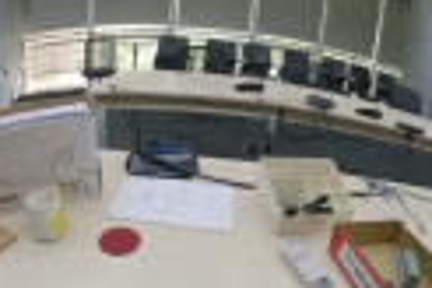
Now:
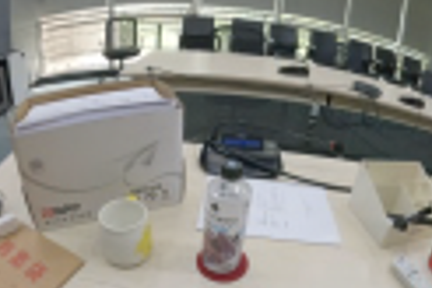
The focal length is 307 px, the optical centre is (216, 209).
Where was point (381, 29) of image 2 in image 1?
[356, 47]
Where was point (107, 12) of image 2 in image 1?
[87, 32]
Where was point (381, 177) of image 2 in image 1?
[282, 172]
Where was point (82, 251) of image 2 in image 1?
[18, 230]
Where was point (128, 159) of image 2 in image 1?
[53, 158]
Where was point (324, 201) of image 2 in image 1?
[229, 196]
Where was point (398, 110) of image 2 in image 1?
[350, 121]
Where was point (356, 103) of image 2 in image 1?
[307, 116]
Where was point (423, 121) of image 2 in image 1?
[379, 131]
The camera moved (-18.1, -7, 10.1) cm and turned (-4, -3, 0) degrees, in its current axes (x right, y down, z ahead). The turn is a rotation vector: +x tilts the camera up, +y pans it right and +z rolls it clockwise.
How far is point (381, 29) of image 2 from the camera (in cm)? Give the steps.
In image 1: (356, 47)
Lens distortion: too large to triangulate
Depth ≈ 450.1 cm
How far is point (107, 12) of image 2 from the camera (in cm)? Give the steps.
In image 1: (87, 32)
Lens distortion: too large to triangulate
Depth ≈ 392.8 cm
